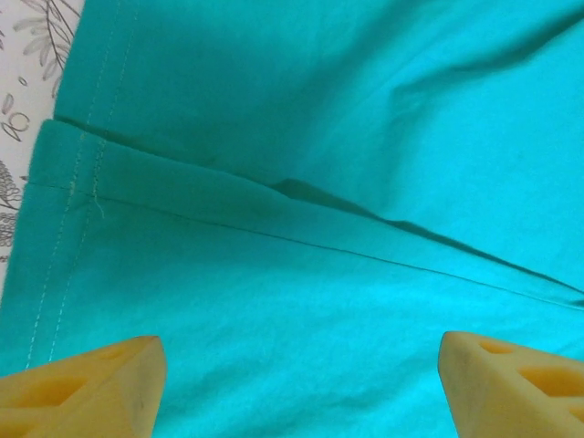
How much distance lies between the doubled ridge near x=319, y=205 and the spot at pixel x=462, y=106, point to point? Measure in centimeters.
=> 9.7 centimeters
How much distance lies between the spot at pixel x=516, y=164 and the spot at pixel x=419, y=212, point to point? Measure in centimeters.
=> 7.3 centimeters
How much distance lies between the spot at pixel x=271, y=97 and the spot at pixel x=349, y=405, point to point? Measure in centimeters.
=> 14.2 centimeters
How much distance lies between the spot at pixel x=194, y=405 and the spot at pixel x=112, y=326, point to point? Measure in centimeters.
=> 4.4 centimeters
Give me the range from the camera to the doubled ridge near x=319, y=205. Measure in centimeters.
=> 15.9 centimeters
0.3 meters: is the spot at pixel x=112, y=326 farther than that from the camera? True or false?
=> false
